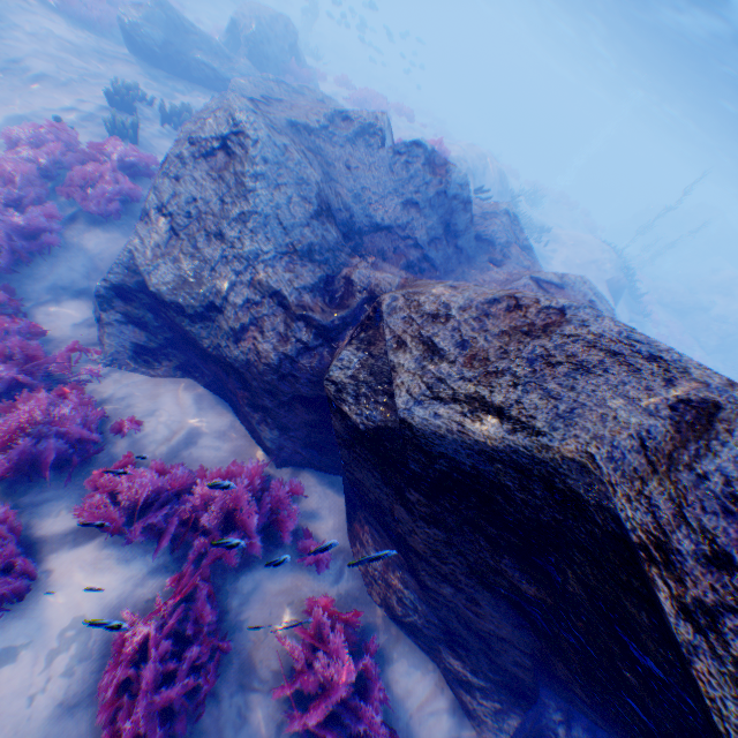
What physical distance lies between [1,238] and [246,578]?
22.3ft

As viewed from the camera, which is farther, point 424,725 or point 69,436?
point 69,436

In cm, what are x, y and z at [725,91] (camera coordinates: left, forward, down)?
(-2226, 2302, -1730)

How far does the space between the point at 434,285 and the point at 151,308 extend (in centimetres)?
475

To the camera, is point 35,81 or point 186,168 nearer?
point 186,168

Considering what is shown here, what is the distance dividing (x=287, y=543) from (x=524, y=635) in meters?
2.68

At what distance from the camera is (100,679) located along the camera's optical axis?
10.7ft

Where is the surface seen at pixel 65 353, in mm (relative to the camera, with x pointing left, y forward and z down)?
(4683, 5688, -240)

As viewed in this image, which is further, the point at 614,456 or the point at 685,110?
the point at 685,110

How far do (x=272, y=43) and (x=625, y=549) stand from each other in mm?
21664

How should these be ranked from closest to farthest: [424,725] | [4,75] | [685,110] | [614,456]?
[614,456] → [424,725] → [4,75] → [685,110]

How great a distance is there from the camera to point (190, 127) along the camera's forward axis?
6238 millimetres

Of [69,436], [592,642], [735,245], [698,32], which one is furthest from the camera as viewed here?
[735,245]

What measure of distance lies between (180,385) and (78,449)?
1.68 m

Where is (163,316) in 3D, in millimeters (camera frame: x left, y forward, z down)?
(3181, 5703, -811)

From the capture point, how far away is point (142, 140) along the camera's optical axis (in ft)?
34.0

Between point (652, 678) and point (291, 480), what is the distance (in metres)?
3.80

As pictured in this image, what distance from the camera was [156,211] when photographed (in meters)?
5.86

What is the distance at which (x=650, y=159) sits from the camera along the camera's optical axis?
2950 inches

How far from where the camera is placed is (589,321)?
2594mm

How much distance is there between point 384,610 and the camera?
4391 mm

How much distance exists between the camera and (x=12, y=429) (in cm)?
412

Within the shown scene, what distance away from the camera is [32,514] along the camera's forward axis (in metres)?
3.98
